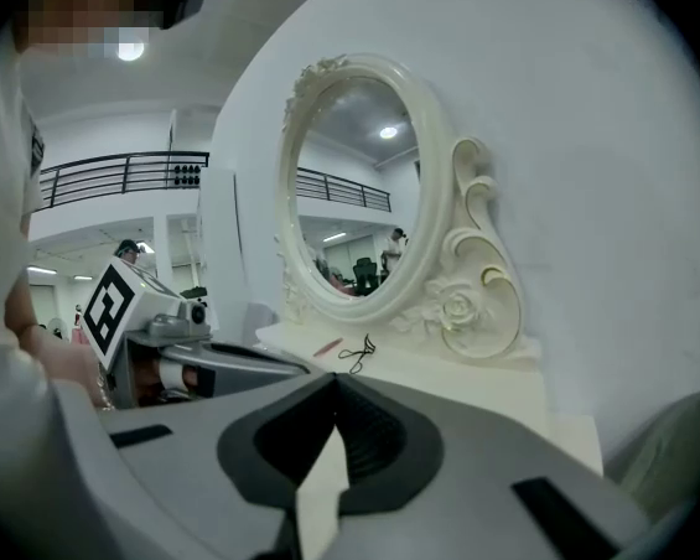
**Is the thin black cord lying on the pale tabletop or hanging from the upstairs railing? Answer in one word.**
Tabletop

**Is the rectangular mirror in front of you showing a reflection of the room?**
It does reflect the room, but the mirror is oval, not rectangular.

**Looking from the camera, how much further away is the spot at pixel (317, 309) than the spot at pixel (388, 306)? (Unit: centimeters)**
approximately 16.8 cm

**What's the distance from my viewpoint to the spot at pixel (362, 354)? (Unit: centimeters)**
approximately 33.9 cm

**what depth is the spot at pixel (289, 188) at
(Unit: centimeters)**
approximately 57.5 cm

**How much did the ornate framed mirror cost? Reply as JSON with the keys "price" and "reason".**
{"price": null, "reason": "The photo doesn't show what the mirror cost, so I can't tell."}

